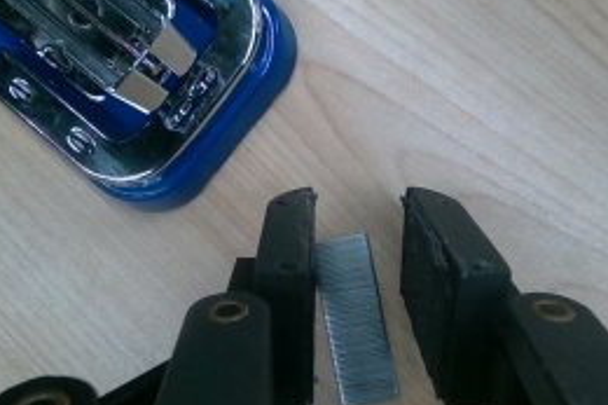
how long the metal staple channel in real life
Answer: The overall length of the metal staple channel works out to 3.0 cm.
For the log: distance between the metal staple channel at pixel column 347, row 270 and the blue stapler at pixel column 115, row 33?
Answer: Taking depth into account, the metal staple channel at pixel column 347, row 270 and the blue stapler at pixel column 115, row 33 are 6.5 cm apart.
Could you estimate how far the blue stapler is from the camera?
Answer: The distance from the camera to the blue stapler comes out to 10.1 cm.
